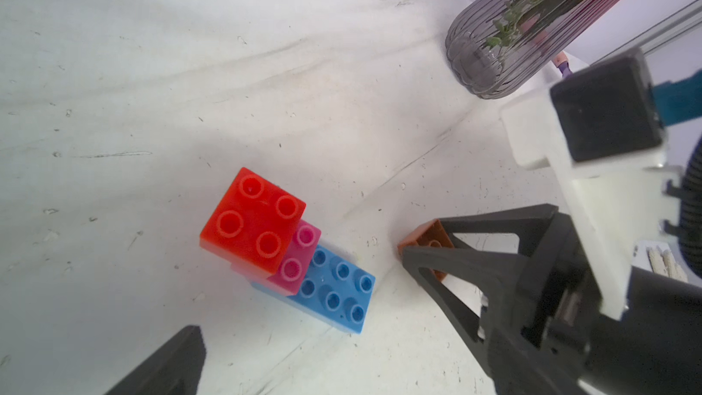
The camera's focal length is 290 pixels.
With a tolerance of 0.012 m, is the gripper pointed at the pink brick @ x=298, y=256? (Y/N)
N.

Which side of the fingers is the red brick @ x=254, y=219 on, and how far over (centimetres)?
Left 3.9 cm.

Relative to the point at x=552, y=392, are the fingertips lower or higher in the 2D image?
Higher.

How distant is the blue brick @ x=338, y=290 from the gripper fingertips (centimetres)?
7.1 cm.

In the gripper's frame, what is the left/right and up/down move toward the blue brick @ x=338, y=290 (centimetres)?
Left 0.7 cm / down 4.0 cm.

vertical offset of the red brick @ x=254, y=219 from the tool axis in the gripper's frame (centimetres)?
Up 2.1 cm.

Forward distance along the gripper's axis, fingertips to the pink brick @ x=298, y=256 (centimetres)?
4.6 cm.

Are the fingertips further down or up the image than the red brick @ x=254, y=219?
Down.

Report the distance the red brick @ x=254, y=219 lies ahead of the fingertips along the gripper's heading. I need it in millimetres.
36 mm.

